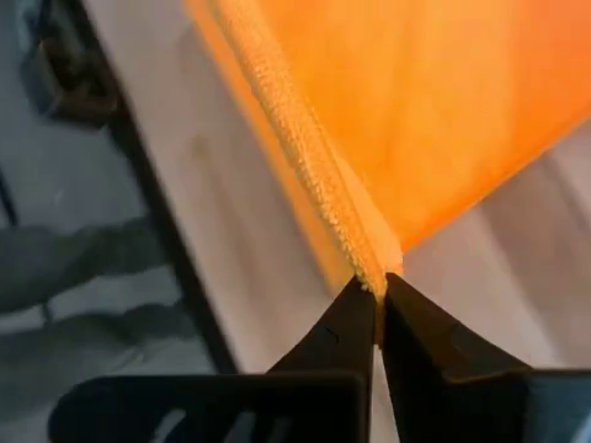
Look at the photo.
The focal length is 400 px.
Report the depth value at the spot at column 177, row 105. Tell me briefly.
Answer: 289 mm.
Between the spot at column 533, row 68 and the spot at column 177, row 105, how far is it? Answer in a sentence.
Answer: It's about 225 mm.
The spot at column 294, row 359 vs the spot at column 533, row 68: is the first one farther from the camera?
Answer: no
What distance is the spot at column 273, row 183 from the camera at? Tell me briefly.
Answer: About 255 mm from the camera.
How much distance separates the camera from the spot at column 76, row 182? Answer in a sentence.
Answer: It's roughly 1593 mm from the lens.
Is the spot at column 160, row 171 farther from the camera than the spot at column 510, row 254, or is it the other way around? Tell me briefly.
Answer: Probably the spot at column 160, row 171.
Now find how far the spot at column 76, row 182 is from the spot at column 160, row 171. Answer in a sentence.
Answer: That's roughly 1486 mm.
